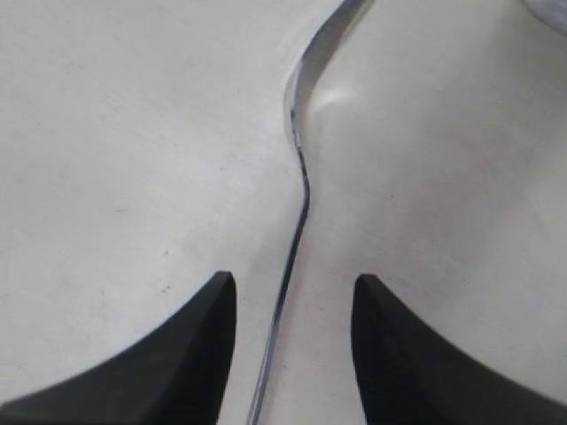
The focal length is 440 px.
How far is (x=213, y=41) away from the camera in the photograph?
152mm

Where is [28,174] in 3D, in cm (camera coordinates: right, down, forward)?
(-9.4, -0.8, 16.4)

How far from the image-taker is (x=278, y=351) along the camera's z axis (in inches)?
6.35

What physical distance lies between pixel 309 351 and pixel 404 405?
3.51 inches

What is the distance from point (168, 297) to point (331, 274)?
0.201ft

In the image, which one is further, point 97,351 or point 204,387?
point 97,351

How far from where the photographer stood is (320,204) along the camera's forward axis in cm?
15.4

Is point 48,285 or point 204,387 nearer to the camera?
point 204,387

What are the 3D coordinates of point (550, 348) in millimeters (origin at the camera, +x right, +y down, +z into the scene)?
(92, 52, 151)

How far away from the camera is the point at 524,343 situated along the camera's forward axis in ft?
0.497

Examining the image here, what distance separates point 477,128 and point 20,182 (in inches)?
6.45

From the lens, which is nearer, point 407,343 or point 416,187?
point 407,343

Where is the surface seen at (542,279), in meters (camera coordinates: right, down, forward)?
(0.088, 0.028, 0.148)

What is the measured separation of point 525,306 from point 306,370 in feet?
0.260

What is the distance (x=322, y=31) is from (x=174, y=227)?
8.6cm

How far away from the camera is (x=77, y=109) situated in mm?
159

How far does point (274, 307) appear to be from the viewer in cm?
16.0

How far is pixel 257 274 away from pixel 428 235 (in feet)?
0.202

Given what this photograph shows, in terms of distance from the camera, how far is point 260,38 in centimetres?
15.0

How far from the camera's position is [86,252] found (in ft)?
0.540

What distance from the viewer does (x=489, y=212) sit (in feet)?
0.485
